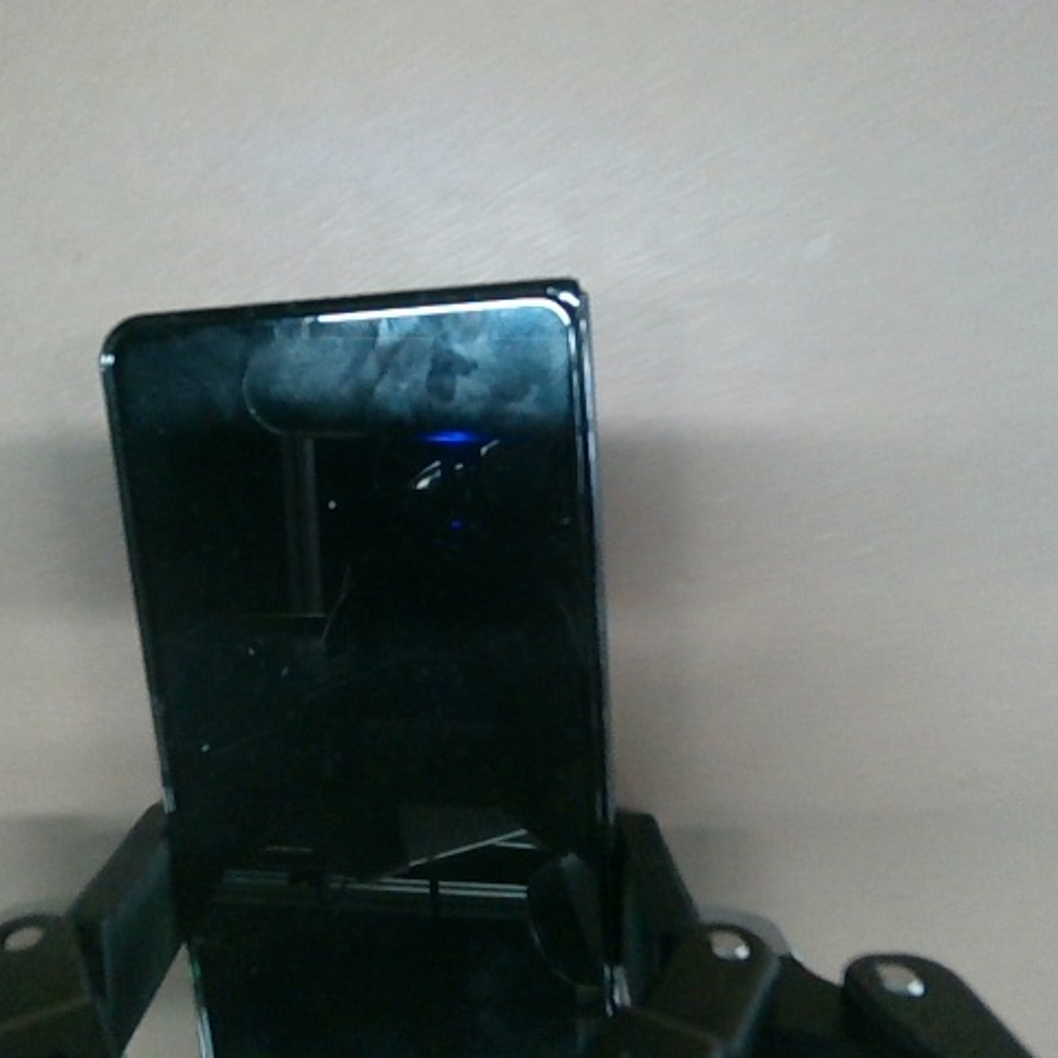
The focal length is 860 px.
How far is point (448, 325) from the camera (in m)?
0.108
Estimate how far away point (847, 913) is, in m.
0.151
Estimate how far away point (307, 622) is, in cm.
11.9
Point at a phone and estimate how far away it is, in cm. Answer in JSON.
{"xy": [360, 512], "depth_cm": 11.5}
